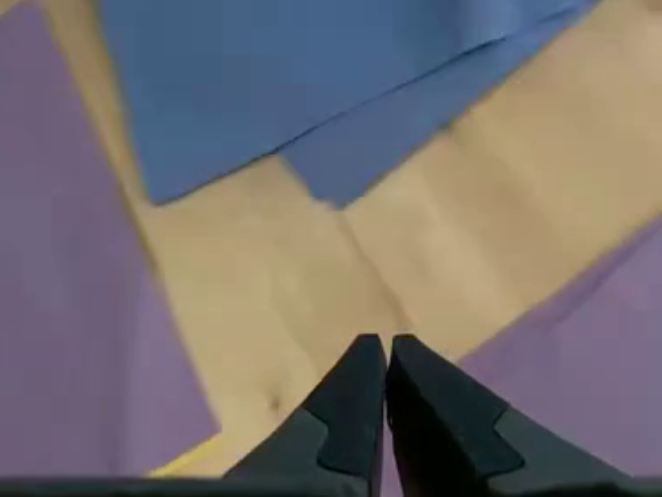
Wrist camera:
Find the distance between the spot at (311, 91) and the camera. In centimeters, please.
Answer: About 29.7 cm from the camera.
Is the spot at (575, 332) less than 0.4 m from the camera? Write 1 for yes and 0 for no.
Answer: 1
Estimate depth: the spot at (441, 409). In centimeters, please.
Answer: The depth is 7.3 cm.
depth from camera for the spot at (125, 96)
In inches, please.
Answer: 13.0 in, roughly.
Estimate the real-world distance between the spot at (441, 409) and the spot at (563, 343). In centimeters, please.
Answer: That's roughly 17.6 cm.
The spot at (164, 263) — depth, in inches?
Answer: It's roughly 11.4 in from the lens.
